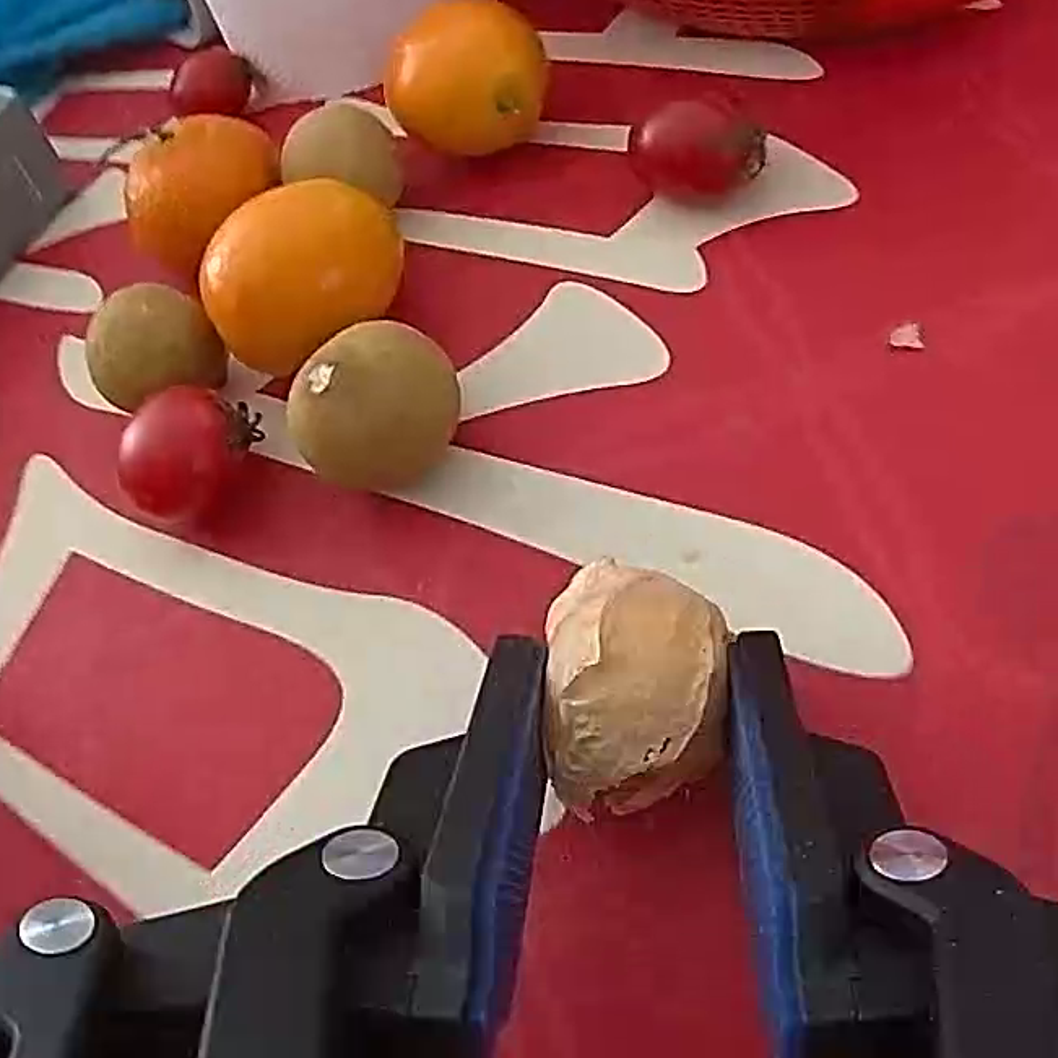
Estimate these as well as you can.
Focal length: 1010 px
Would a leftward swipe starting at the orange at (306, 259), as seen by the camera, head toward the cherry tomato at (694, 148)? no
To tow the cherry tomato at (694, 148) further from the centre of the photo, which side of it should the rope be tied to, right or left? right
